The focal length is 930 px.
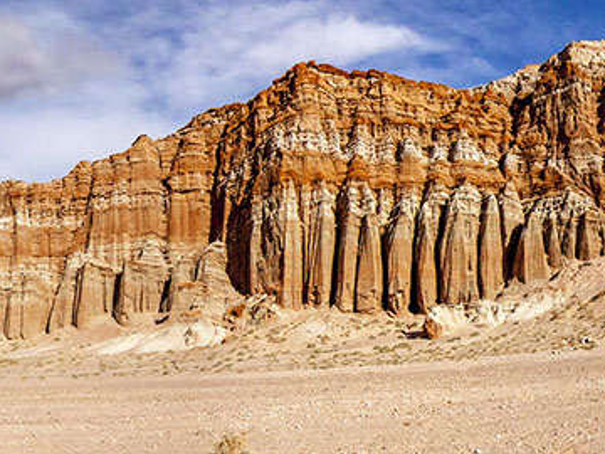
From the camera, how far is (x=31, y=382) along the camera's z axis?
133ft

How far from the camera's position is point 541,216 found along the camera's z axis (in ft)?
184

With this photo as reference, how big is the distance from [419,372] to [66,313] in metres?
38.4

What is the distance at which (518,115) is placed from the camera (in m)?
64.9

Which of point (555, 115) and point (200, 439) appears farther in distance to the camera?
point (555, 115)

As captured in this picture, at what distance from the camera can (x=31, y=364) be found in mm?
55249

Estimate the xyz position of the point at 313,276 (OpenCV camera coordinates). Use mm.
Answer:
(664, 3067, 57606)

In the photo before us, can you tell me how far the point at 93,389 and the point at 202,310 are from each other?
2368cm

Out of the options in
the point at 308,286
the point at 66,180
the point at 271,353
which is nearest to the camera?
the point at 271,353

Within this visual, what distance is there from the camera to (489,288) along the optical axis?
53.9 metres

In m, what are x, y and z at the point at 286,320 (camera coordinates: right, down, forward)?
(-0.95, 5.51, 54.99)

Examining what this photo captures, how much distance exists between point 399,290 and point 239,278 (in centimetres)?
1159

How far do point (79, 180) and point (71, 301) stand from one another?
449 inches

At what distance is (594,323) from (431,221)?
14.6 m

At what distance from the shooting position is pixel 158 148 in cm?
7112

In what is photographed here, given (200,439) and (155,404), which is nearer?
(200,439)

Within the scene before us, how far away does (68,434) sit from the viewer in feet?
69.4

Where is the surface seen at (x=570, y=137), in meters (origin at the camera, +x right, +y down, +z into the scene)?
(17.38, -5.83, 60.68)

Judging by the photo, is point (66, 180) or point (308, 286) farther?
point (66, 180)

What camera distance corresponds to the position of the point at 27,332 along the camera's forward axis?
6795cm

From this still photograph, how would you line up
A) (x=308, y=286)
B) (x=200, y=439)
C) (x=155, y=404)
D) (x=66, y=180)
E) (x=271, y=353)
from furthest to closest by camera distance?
(x=66, y=180), (x=308, y=286), (x=271, y=353), (x=155, y=404), (x=200, y=439)

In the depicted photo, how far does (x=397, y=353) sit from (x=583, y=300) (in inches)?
464

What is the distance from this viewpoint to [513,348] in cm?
4190
